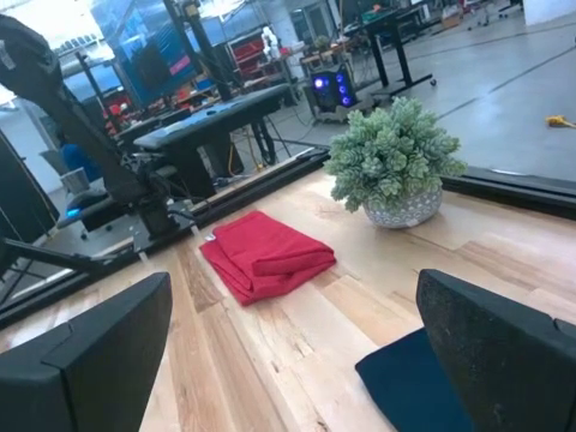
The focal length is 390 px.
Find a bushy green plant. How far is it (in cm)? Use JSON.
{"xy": [389, 163], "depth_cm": 40.1}
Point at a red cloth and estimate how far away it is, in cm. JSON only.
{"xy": [265, 258], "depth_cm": 46.7}
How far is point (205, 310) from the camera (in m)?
0.486
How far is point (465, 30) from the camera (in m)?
5.299
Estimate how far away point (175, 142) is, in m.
1.148
